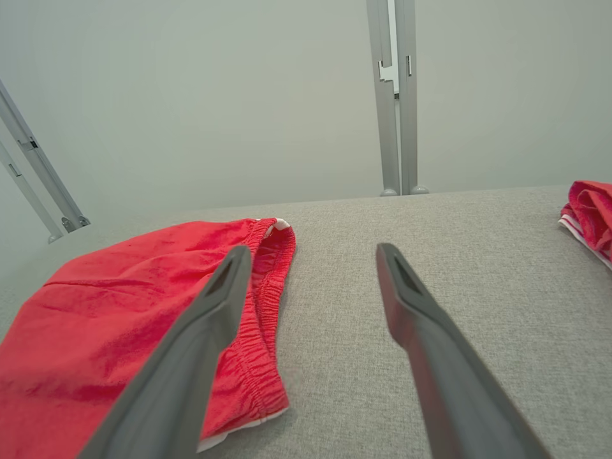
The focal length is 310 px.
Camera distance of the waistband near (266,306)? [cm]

25.6 cm

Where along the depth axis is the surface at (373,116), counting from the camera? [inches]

25.3 in

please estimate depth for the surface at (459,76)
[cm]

56.9 cm

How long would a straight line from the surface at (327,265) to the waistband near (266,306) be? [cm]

7.6 cm

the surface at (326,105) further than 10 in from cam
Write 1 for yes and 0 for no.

1

